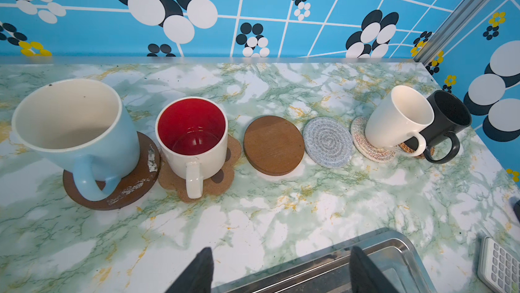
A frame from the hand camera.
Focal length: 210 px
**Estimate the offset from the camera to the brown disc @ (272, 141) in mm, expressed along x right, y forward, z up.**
(-8, 373, -2)

